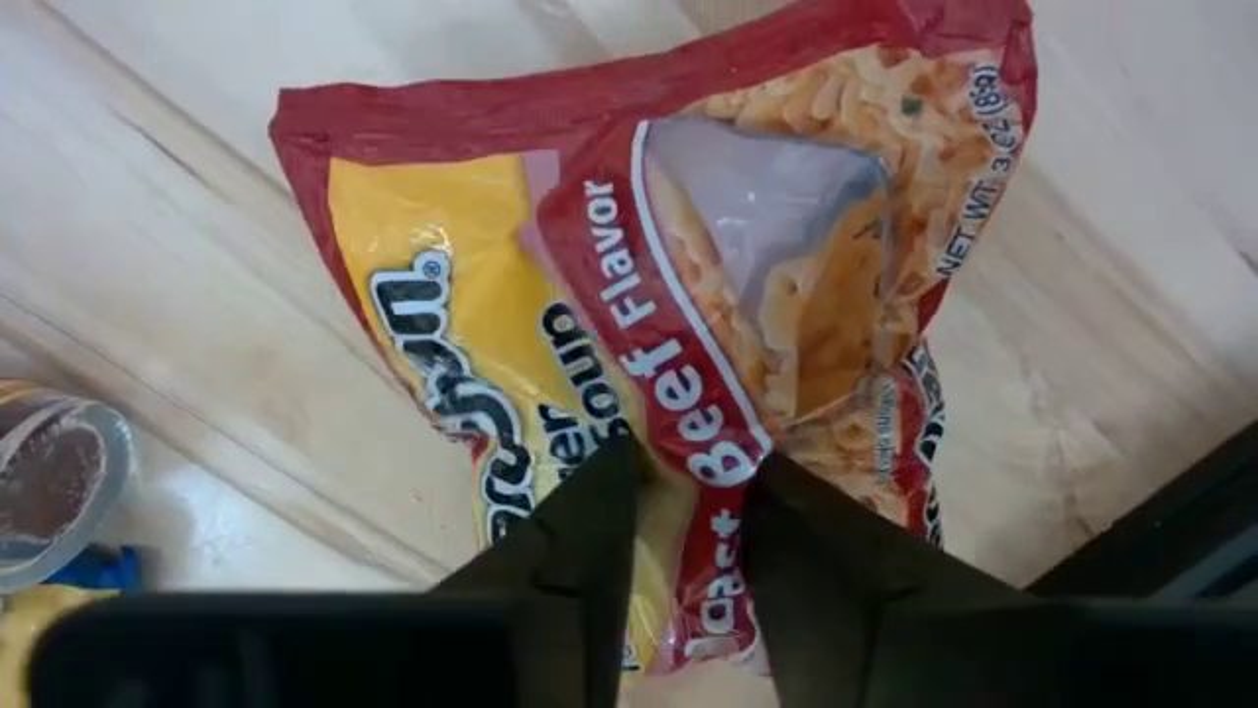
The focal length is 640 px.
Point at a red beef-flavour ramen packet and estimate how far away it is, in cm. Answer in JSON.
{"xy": [649, 238], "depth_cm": 8.2}
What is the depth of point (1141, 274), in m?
0.134
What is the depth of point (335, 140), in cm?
8.8
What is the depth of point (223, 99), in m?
0.126
